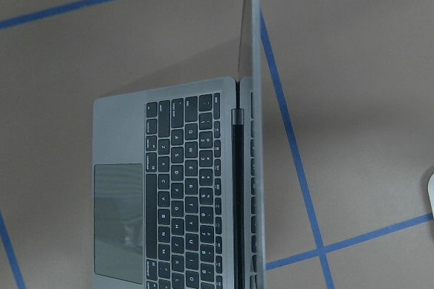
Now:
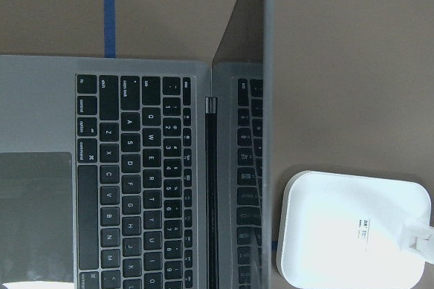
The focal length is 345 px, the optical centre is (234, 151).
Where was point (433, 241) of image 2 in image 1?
out of view
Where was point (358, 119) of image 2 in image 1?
out of view
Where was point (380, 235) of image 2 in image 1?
out of view
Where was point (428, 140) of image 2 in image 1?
out of view
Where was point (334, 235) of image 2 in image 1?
out of view
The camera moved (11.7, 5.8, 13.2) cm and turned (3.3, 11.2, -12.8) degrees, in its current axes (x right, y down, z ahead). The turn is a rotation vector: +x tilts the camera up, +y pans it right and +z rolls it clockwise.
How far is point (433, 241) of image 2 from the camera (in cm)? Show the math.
In image 1: out of view, so can't triangulate
Depth by eye ≈ 34.3 cm
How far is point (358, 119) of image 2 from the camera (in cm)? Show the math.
In image 1: out of view, so can't triangulate
Depth by eye ≈ 37.5 cm
